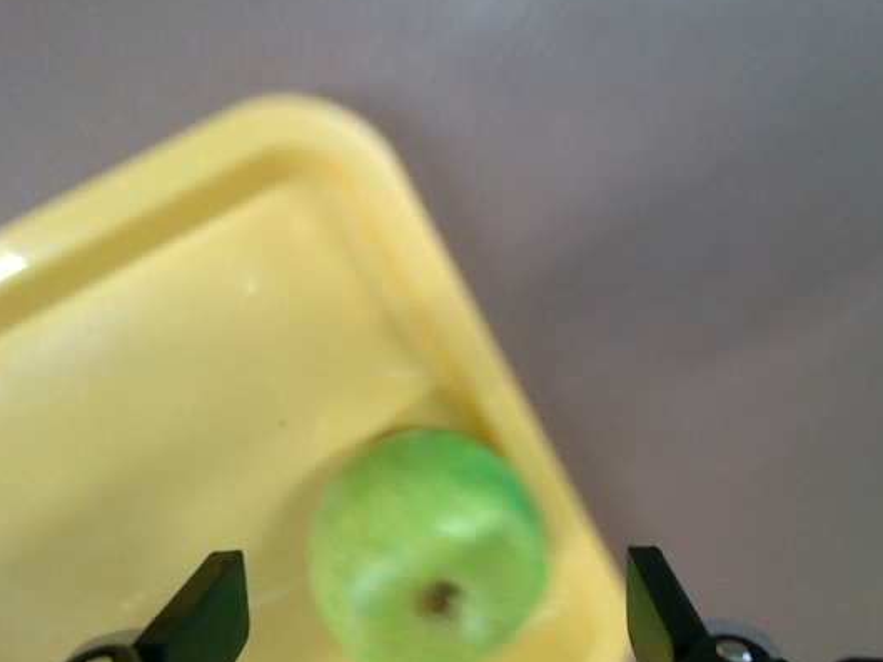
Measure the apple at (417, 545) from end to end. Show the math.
Real span ≈ 7.8 cm
Endpoints: (358, 457), (491, 656)
Span in pixels = √((491 − 358)² + (656 − 457)²) = 239 px
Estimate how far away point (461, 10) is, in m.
0.221
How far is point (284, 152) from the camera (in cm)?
18.9
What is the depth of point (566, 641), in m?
0.273
